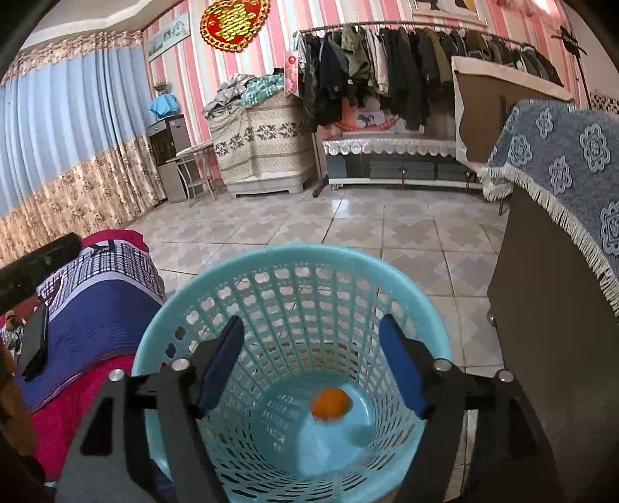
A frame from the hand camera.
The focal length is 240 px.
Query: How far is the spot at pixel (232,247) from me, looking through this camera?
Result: I'd say 132.1 centimetres.
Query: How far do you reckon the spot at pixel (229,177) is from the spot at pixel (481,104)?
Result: About 201.8 centimetres, straight-line.
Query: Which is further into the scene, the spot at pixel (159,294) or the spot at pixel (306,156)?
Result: The spot at pixel (306,156) is the more distant one.
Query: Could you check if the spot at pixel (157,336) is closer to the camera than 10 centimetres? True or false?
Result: false
